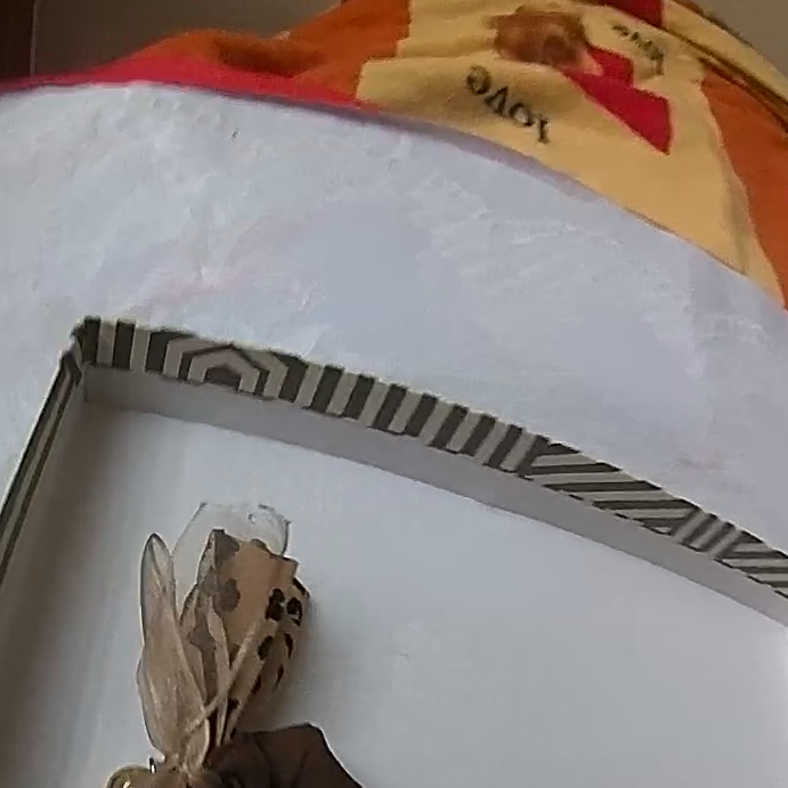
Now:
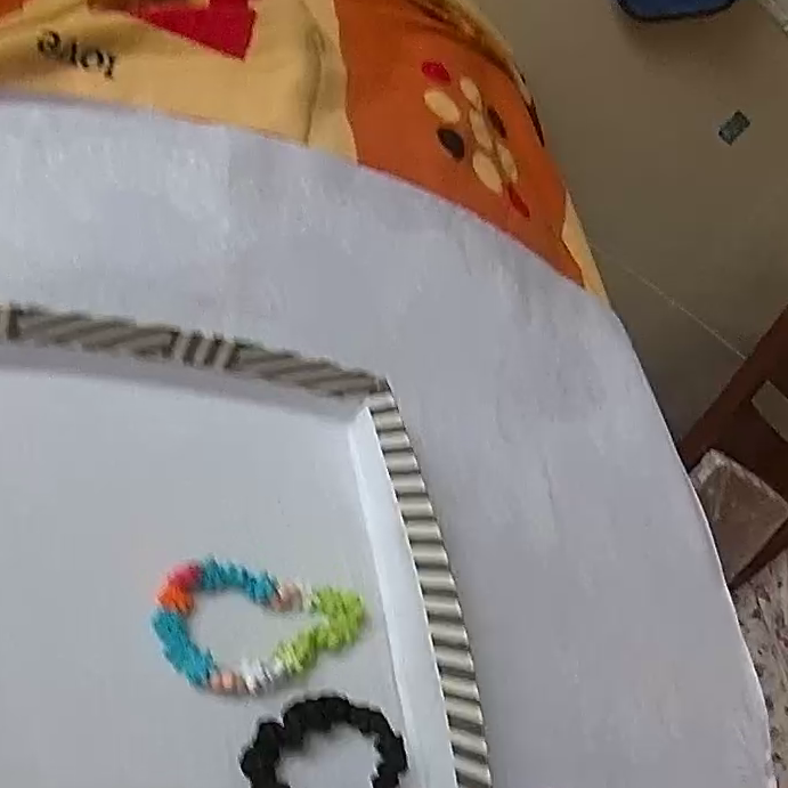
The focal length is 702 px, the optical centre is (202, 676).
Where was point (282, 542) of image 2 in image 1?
[756, 784]
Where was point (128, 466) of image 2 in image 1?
[635, 675]
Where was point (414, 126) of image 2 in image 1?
out of view
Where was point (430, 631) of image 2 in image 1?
out of view
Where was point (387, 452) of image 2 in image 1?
out of view
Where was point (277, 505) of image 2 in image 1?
[752, 737]
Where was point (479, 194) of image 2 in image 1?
out of view
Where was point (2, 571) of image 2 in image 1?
out of view
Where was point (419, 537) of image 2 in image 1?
out of view
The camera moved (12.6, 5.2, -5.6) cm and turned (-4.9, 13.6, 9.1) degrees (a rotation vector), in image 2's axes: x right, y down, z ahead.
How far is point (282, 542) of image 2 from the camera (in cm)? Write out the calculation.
Same point in image 1: (756, 784)
Lens distortion: too large to triangulate
Depth by eye ≈ 30.7 cm
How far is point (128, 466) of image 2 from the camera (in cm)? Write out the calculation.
Same point in image 1: (635, 675)
Lens distortion: too large to triangulate
Depth by eye ≈ 29.3 cm
